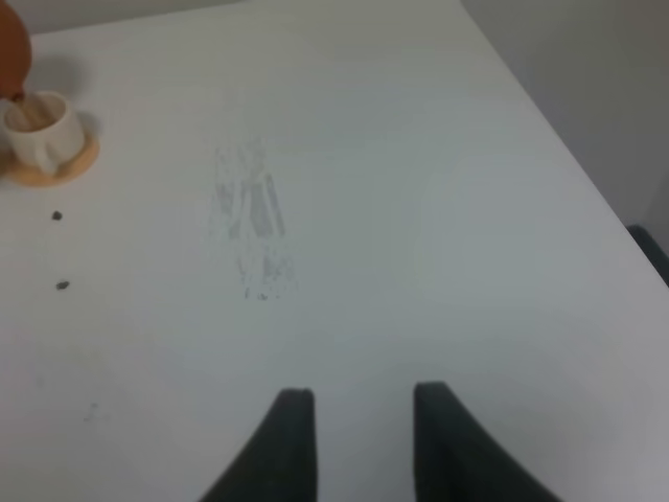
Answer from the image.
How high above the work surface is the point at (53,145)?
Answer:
3.3 cm.
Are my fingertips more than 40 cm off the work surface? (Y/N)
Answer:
N.
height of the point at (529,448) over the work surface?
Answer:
0.0 cm.
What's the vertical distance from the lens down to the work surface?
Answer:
35.3 cm.
